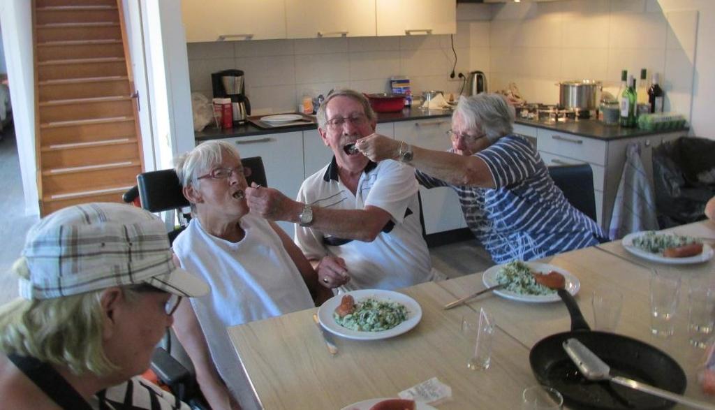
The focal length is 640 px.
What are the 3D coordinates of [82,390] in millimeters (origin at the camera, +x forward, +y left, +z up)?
(1059, 453, -305)

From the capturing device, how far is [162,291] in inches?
43.4

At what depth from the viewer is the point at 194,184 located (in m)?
2.00

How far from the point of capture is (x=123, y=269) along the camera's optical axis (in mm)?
1014

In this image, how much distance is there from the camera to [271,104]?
450cm

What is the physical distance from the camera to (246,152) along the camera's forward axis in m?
3.82

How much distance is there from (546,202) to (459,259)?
6.71 feet

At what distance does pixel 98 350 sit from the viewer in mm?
1003

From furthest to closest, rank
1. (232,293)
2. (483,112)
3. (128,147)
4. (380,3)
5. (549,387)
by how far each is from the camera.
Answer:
(128,147)
(380,3)
(483,112)
(232,293)
(549,387)

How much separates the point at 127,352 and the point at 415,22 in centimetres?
381

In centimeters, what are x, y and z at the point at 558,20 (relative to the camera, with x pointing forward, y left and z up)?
(447, -139, 128)

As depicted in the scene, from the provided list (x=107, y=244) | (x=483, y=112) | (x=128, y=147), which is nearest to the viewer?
(x=107, y=244)

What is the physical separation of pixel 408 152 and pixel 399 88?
2.83 meters

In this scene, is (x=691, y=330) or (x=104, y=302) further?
(x=691, y=330)

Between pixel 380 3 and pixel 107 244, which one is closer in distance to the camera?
pixel 107 244

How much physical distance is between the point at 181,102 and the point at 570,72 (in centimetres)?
264

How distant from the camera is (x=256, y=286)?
6.42 ft

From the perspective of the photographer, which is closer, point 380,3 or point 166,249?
point 166,249

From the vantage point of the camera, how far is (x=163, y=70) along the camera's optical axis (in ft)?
11.5

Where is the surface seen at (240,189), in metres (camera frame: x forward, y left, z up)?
(1.98, 0.36, 0.05)

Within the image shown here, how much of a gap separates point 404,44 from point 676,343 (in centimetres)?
369

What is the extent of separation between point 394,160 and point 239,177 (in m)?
0.51

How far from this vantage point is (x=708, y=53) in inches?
143
